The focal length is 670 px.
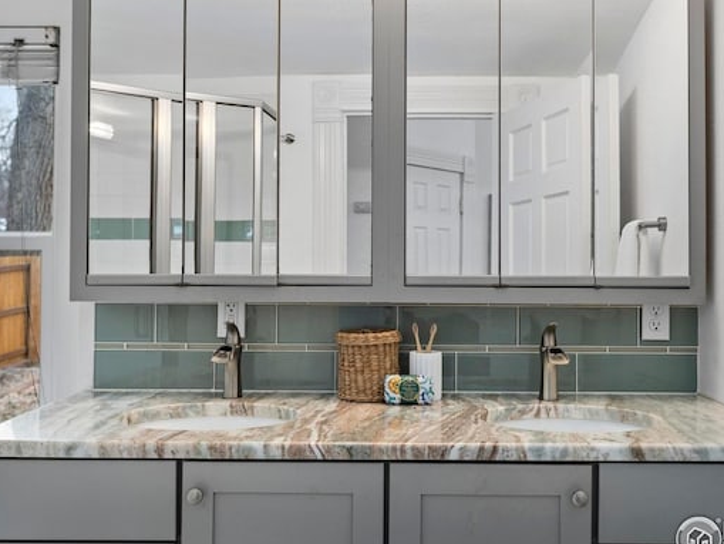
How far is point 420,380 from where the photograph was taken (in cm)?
183

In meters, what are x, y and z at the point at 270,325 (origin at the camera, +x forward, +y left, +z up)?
(2.08, 0.28, -0.16)

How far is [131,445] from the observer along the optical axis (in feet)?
4.73

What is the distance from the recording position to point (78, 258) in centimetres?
196

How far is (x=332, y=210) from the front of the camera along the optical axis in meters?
1.93

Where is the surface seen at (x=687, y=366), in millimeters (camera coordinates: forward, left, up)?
(1971, -983, -285)

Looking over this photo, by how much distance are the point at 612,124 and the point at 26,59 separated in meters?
1.84

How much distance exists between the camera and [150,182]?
1.98 m

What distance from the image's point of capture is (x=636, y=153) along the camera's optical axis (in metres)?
1.87

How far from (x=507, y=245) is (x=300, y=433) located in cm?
80

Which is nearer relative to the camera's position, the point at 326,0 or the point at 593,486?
the point at 593,486

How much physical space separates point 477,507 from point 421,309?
0.74 meters

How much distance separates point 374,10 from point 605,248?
943mm

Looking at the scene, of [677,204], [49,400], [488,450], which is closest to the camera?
[488,450]

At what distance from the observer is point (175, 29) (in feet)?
6.48

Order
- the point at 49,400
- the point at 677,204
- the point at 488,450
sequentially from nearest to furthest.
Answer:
1. the point at 488,450
2. the point at 677,204
3. the point at 49,400

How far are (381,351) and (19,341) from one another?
1240 mm

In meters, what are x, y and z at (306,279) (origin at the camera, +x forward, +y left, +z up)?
(1.92, 0.16, -0.02)

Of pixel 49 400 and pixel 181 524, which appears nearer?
pixel 181 524

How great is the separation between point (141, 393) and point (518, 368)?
1145mm

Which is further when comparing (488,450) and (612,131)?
(612,131)

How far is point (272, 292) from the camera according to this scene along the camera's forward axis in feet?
6.34

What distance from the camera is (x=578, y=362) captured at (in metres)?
2.00
